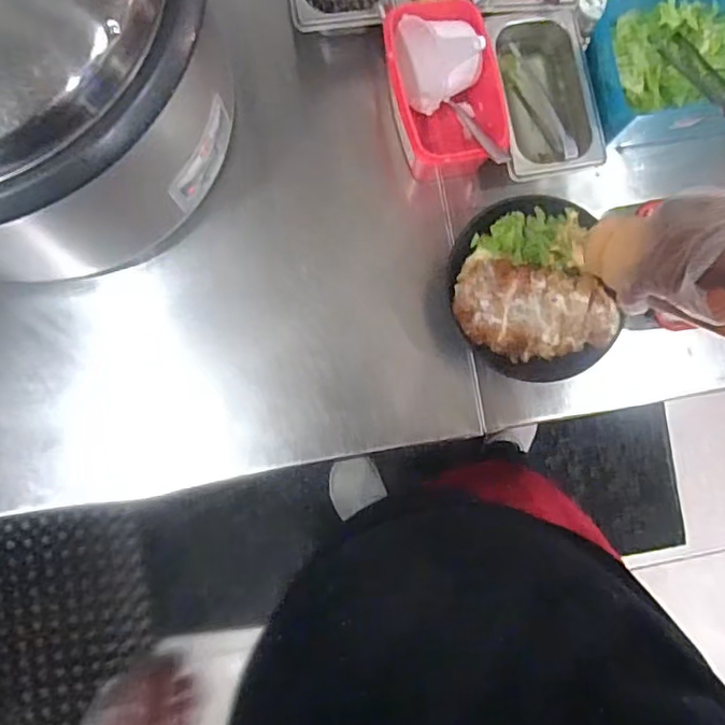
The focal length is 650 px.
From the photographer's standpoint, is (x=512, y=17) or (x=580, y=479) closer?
(x=512, y=17)

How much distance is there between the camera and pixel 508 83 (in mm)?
687

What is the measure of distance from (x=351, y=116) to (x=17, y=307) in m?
0.415

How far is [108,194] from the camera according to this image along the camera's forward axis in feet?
2.200

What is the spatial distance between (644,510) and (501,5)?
1.238 meters

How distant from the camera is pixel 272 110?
806 millimetres

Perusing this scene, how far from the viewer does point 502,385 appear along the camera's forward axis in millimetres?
702

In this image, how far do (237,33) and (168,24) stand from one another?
14.50 inches

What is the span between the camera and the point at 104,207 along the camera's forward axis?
2.207ft

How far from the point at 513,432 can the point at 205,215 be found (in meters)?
0.939

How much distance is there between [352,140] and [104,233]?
30.0cm

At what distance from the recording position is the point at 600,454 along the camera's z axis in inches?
59.73

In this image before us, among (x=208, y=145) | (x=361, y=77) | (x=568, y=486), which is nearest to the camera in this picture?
(x=208, y=145)

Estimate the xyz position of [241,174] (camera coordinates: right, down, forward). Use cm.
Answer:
(-14.0, -22.1, 77.9)

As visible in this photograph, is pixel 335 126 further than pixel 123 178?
Yes

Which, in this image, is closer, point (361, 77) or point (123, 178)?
point (123, 178)

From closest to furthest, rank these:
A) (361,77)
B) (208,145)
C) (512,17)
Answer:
(208,145), (512,17), (361,77)

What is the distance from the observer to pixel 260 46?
2.607 feet

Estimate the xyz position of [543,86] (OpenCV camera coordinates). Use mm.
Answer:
(197, -299, 688)

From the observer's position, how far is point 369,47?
2.416ft

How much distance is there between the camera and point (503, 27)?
65.8 cm

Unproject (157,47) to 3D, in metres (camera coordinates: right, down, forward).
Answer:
(-0.137, -0.213, 0.453)

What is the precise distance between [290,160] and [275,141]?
0.034m
